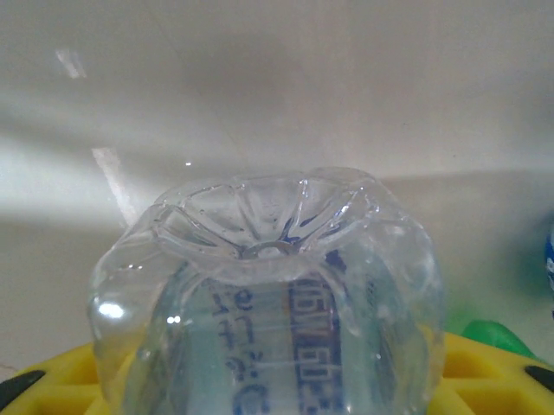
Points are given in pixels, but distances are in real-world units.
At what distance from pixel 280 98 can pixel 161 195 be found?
1.78 inches

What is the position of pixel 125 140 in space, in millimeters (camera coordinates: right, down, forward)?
(-43, -19, 95)

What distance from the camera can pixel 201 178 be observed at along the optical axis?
102 mm

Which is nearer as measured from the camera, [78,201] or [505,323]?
[78,201]

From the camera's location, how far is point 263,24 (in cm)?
8.9

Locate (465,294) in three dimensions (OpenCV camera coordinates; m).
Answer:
(0.072, 0.034, 0.130)

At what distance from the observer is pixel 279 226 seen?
107mm

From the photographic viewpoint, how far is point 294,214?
0.351ft

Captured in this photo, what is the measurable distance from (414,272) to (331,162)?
0.05m

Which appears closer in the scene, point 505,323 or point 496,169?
point 496,169

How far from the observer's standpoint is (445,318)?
13.1cm

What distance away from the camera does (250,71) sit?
0.305ft

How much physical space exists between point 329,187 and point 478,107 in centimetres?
5.2

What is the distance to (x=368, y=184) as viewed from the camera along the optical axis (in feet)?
0.36

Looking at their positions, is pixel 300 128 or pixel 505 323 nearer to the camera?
pixel 300 128

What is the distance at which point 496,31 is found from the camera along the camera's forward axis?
3.84 inches

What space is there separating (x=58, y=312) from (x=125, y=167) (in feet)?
0.18
